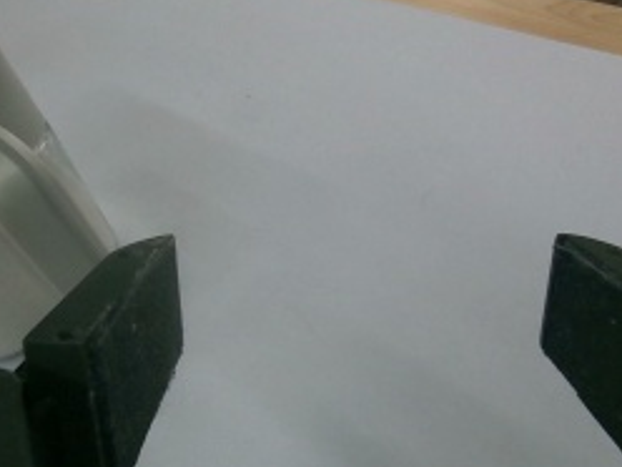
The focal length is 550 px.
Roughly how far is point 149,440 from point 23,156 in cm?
9.7

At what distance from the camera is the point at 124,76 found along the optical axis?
328mm

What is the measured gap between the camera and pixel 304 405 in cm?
18.0

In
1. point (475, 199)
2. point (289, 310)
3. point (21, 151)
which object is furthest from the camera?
point (475, 199)

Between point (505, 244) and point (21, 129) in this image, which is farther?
point (505, 244)

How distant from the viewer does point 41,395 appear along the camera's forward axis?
68mm

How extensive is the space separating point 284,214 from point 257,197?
0.018m

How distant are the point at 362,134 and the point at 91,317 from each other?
211 mm

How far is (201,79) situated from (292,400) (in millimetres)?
205

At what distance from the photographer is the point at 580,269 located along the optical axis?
87 millimetres

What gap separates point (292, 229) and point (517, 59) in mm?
162

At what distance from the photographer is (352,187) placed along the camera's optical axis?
0.803 feet

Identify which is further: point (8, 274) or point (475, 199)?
point (475, 199)

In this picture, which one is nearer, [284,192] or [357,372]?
[357,372]

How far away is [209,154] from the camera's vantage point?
0.891 feet

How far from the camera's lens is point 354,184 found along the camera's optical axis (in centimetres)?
24.5

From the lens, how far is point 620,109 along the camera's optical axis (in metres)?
0.256

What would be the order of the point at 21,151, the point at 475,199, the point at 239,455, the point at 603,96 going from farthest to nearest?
the point at 603,96
the point at 475,199
the point at 239,455
the point at 21,151

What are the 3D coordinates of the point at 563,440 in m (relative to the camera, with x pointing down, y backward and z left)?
(0.063, -0.162, -0.076)

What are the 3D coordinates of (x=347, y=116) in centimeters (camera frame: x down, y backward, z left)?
(-5.9, -27.7, -1.9)

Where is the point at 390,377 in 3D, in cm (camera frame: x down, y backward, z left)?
(4.9, -18.3, -2.7)

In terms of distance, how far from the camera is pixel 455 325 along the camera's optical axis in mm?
193

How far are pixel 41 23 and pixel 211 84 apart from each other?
164mm
